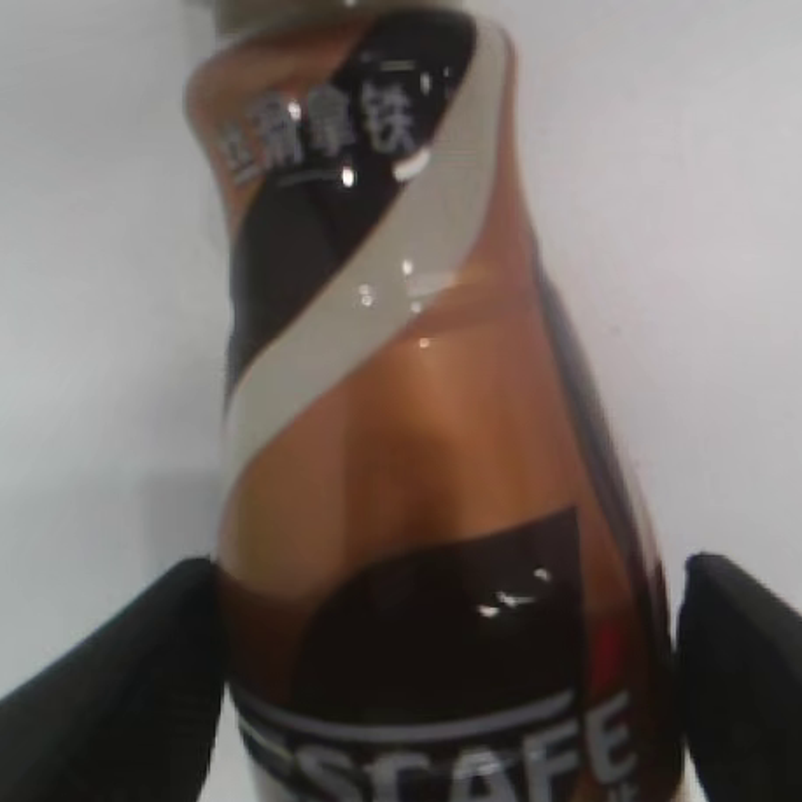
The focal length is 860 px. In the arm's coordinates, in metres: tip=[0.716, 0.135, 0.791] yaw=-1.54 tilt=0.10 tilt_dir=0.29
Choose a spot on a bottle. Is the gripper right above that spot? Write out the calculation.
Bottle: at (443, 603)
Where the gripper would land: (451, 618)
Gap right in the picture ≈ -0.001 m
Gap up in the picture ≈ 0.019 m
Picture right, in the arm's axes = (cos(yaw), sin(yaw)) = (cos(-1.54), sin(-1.54)) = (0.031, -1.000)
Picture up, in the arm's axes = (-sin(yaw), cos(yaw)) = (1.000, 0.031)
Move = gap right · picture right + gap up · picture up = -0.001 · (0.031, -1.000) + 0.019 · (1.000, 0.031) = (0.019, 0.002) m
New position = tip + move = (0.716, 0.135) + (0.019, 0.002) = (0.735, 0.137) m
Length of the move = √(0.019² + 0.002²) = 0.019 m
Lined up (within 0.02 m)? 0.019 < 0.02, so yes
